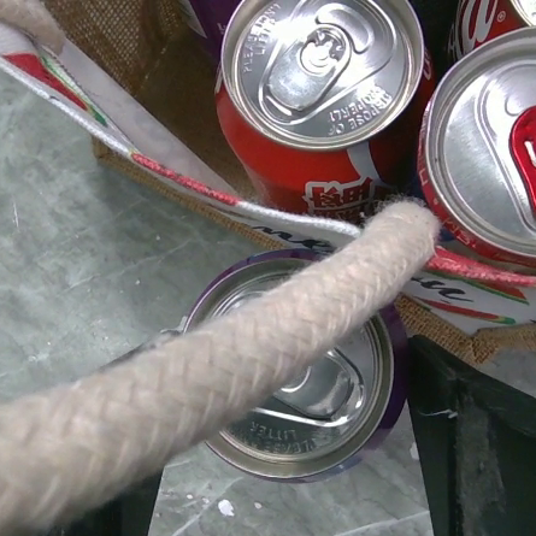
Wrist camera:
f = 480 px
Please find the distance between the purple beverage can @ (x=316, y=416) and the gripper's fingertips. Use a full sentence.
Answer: Measured from the fingertips, the purple beverage can @ (x=316, y=416) is 1.5 inches away.
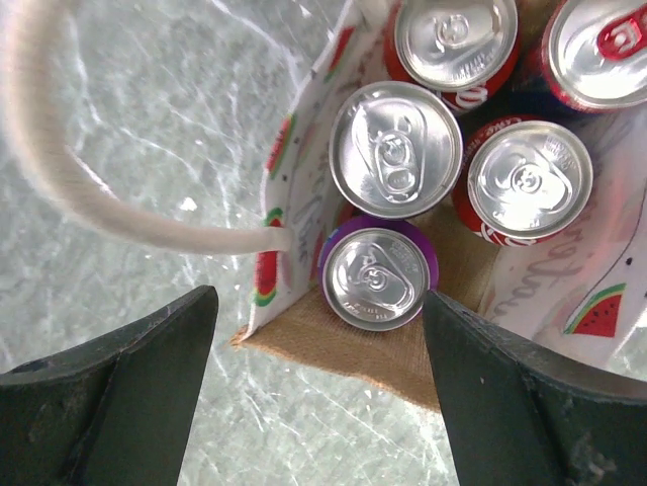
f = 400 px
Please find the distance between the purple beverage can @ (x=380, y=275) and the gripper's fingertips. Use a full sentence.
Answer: Measured from the fingertips, the purple beverage can @ (x=380, y=275) is 2.3 inches away.
